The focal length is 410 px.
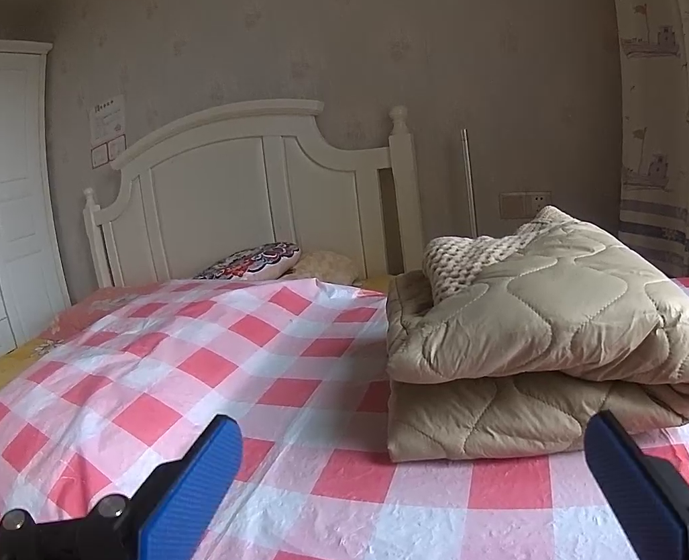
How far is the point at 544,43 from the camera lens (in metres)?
1.062

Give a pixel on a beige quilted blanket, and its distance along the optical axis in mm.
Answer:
[543,344], 237 mm

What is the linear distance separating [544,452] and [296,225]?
1268 millimetres

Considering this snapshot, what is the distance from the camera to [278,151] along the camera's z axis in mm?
1399

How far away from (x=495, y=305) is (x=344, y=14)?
1358 mm

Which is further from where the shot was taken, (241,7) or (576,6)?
(241,7)

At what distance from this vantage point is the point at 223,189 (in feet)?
4.912

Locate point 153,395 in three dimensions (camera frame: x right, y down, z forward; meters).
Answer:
(-0.210, 0.119, 0.404)

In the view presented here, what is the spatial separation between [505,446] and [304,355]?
0.307 meters

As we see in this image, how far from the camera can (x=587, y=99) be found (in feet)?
3.507

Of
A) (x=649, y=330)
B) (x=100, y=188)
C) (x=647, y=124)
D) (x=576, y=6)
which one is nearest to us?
(x=649, y=330)

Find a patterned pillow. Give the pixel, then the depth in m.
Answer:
[255,261], 1.193 m

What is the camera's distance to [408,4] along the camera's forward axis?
3.808ft

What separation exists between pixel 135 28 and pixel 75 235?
1083mm

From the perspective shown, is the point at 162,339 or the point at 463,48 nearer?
the point at 162,339

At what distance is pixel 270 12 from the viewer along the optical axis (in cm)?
130.5

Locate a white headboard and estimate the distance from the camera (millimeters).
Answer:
(255,189), 1459 millimeters

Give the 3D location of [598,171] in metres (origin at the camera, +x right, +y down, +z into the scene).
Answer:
(0.799, -0.364, 1.123)

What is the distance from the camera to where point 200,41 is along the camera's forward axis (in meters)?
1.418

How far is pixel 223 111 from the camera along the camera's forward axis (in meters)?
1.413
